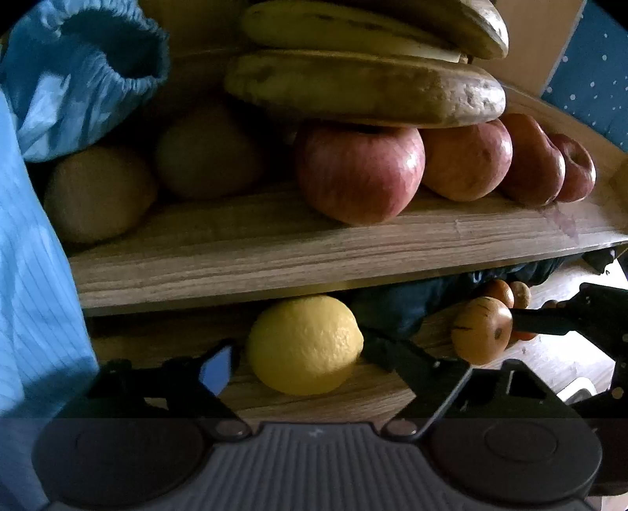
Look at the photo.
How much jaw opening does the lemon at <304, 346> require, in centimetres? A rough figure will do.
roughly 6 centimetres
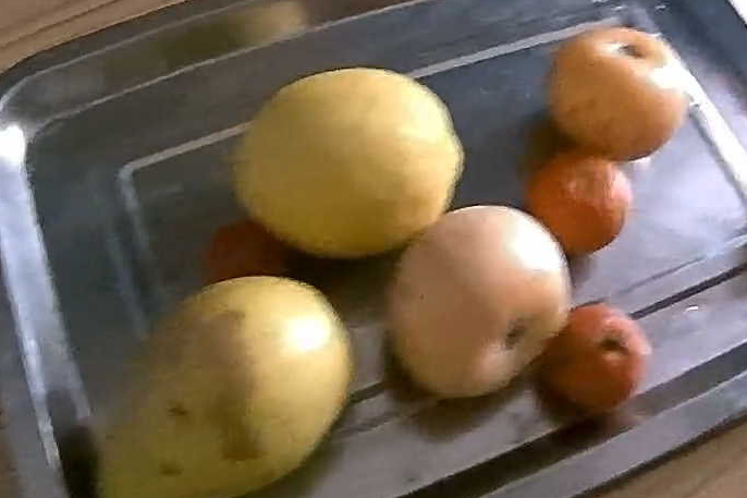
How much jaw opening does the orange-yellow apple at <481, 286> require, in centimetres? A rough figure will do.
roughly 5 centimetres
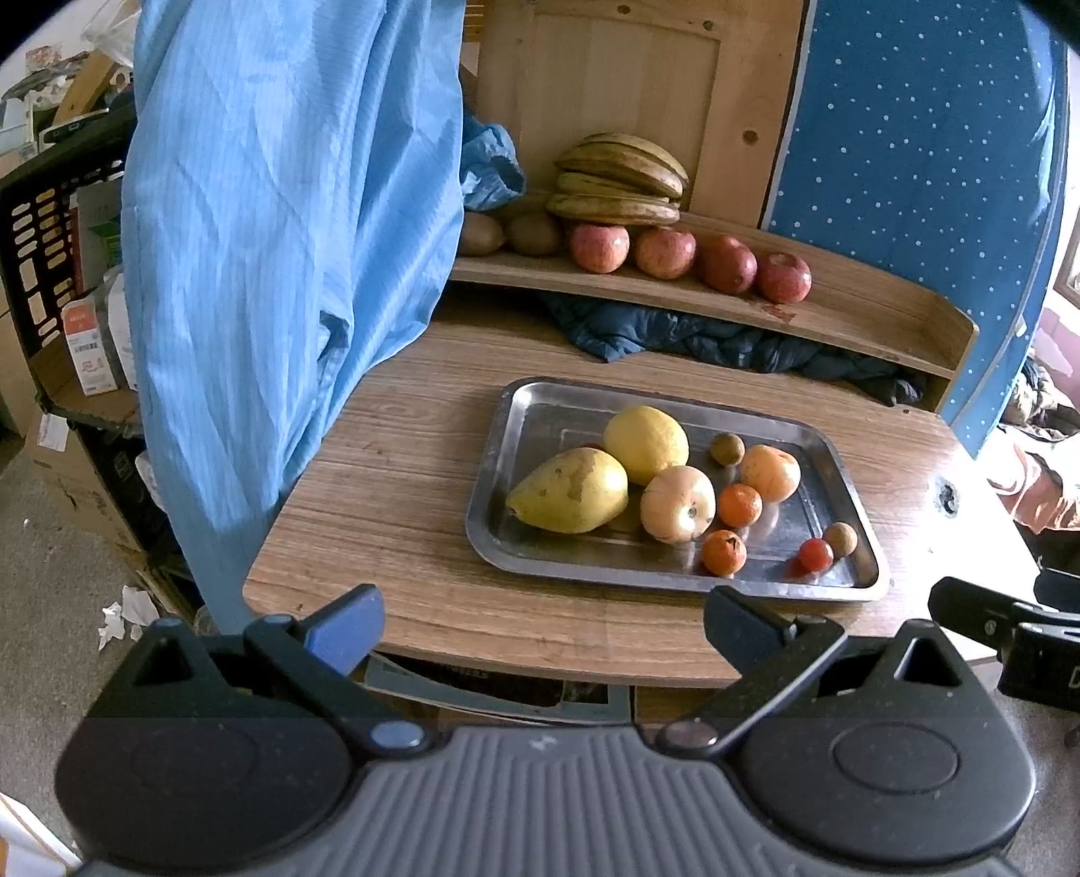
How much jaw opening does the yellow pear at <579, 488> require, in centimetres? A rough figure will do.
roughly 7 centimetres
